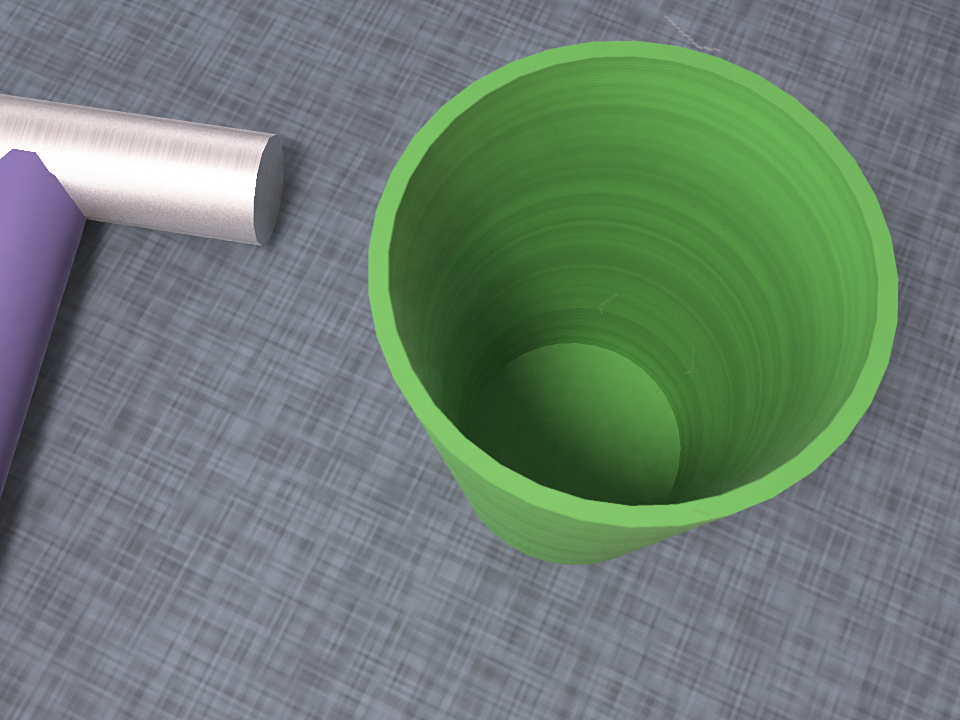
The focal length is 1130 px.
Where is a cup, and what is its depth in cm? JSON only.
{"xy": [629, 294], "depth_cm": 24.6}
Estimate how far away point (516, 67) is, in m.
0.180
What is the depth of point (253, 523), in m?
0.260
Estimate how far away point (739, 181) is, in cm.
19.7
